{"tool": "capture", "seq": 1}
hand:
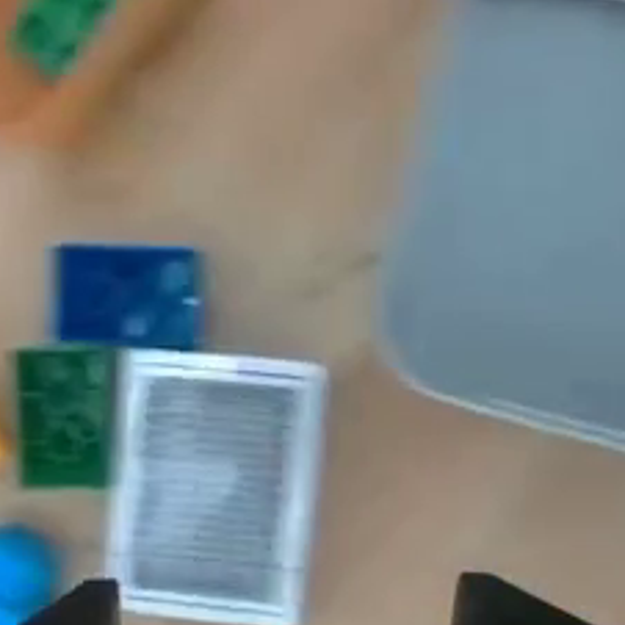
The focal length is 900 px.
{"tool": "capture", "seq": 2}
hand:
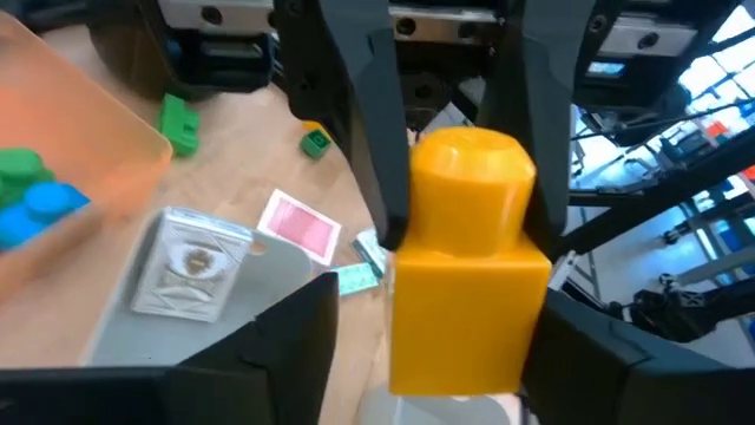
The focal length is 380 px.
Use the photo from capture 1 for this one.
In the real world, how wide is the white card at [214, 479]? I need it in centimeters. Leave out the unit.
6.8
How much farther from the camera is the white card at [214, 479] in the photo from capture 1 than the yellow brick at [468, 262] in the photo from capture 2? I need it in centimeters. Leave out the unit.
22.4
